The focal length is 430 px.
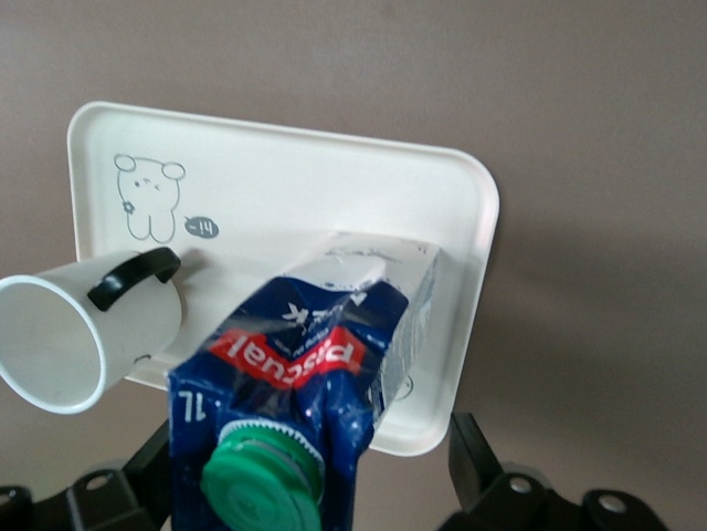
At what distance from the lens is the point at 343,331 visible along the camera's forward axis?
13.5 centimetres

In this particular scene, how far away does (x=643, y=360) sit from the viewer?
0.266 meters

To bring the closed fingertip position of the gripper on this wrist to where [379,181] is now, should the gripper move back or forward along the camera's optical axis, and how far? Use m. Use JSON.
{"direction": "forward", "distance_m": 0.109}

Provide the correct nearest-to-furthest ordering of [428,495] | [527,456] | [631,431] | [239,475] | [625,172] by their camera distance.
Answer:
[239,475]
[625,172]
[631,431]
[527,456]
[428,495]

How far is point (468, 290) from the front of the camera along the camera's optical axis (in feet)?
0.904

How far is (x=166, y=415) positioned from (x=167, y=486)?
286 mm

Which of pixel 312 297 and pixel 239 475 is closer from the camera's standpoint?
pixel 239 475

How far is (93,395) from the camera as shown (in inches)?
10.49

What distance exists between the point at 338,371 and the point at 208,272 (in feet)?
0.763

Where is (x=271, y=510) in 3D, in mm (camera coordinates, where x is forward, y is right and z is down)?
(104, -21, 60)

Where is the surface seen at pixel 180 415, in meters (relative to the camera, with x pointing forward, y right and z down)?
(0.116, -0.048, 0.040)

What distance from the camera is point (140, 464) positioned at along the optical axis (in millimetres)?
116

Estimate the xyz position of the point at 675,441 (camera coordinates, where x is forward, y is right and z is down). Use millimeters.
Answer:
(275, 207, 113)

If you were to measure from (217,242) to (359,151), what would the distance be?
0.126 meters

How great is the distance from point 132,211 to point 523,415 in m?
0.323

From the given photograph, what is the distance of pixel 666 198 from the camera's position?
239 millimetres

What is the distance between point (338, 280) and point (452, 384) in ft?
0.510

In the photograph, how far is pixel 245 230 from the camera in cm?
30.6

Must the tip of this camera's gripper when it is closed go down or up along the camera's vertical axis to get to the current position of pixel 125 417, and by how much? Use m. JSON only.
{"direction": "down", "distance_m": 0.078}

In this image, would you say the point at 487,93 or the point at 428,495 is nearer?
the point at 487,93

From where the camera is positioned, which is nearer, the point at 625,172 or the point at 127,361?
the point at 625,172

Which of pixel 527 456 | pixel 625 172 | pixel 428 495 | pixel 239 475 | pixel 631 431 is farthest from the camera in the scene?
pixel 428 495

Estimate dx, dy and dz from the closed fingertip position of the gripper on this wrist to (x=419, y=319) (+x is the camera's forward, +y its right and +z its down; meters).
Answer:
(0.058, 0.043, -0.033)

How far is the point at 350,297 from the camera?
0.160 metres

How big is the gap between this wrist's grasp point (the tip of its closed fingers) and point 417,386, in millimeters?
153

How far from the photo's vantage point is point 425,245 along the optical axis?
27.1 centimetres

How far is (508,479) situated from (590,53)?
8.93 inches
